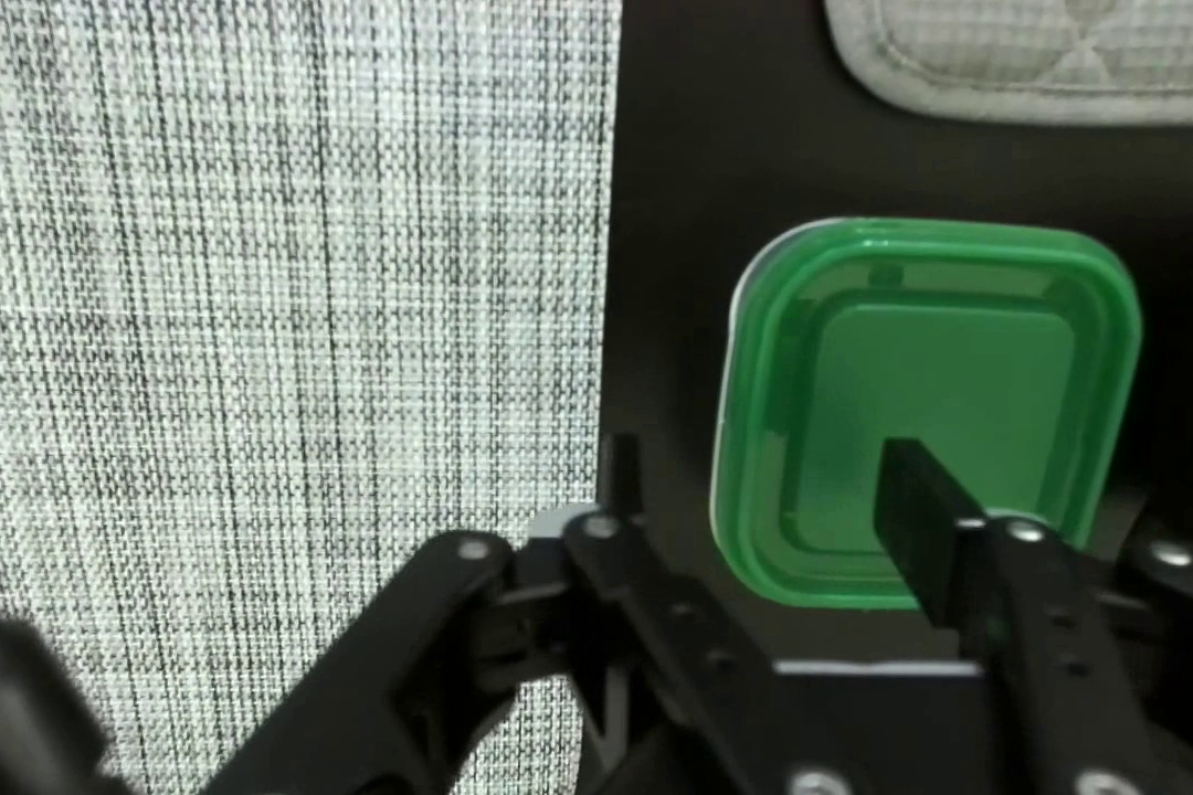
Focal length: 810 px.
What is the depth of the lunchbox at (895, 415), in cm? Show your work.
Physical span ~ 8.8 cm
Edges: (719, 401), (1120, 434)
Apparent span = sqrt((1120 - 719)**2 + (434 - 401)**2) = 402 px
Distance = focal length * physical span / apparent span = 810 * 8.8 / 402 = 17.7 cm
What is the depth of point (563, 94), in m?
0.182
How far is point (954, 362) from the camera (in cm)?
17.4
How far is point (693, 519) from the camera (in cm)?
21.8
